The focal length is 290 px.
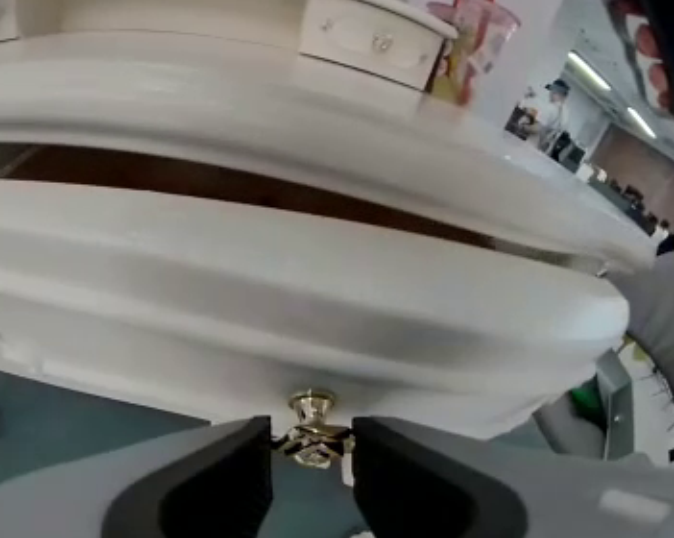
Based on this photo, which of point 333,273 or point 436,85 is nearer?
point 333,273

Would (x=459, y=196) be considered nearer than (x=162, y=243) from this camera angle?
No

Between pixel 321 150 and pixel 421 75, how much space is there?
343 millimetres

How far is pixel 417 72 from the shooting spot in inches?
13.00

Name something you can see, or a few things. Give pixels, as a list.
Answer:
- small round gold metal knob (315, 412)
- curved white wooden drawer (271, 306)

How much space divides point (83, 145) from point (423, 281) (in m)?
0.14

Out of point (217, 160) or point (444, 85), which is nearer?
point (217, 160)

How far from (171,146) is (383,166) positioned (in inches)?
2.84

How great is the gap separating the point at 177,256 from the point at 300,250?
0.04 metres

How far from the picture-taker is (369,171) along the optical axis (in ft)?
0.32

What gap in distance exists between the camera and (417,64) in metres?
0.32

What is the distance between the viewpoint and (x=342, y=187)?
115 mm

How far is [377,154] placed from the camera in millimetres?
94

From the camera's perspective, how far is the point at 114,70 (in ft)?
0.23

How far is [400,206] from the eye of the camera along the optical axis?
11.9 centimetres

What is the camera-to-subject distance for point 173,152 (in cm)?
8.6

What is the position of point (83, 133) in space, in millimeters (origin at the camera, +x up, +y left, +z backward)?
(48, 86, -73)

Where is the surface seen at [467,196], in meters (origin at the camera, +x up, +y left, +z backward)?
(0.027, -0.049, -0.104)
